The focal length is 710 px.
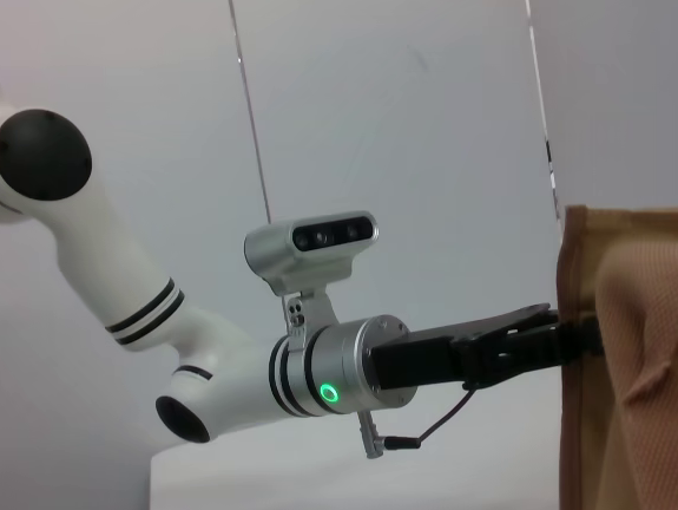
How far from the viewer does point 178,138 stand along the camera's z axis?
869mm

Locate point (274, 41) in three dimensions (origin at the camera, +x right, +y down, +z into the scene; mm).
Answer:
(-81, -266, 894)

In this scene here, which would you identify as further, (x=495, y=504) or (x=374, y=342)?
(x=495, y=504)

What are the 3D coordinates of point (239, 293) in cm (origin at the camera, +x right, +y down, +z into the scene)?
(-12.3, 4.8, 88.5)

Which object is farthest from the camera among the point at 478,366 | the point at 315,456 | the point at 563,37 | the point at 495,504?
the point at 563,37

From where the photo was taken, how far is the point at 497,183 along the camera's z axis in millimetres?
973

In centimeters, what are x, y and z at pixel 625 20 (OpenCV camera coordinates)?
(33.2, -27.2, 83.6)

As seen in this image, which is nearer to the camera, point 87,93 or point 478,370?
point 478,370

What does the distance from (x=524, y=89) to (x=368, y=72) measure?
8.79 inches

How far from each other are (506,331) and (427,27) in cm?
65.6

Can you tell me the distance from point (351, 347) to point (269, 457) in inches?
14.61

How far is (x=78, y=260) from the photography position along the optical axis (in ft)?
1.63

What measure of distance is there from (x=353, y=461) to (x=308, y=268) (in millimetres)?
307

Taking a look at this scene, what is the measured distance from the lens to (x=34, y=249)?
0.80m

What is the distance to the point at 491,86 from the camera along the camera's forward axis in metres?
0.97

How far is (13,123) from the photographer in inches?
18.16

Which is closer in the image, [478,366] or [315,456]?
[478,366]

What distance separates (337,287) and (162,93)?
321 mm

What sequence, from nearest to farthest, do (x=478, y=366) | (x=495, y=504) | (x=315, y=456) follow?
(x=478, y=366)
(x=495, y=504)
(x=315, y=456)

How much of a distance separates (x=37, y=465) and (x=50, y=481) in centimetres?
2.3

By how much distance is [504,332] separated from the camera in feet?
1.27

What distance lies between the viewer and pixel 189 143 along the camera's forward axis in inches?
34.32

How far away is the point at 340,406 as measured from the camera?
45.9 centimetres
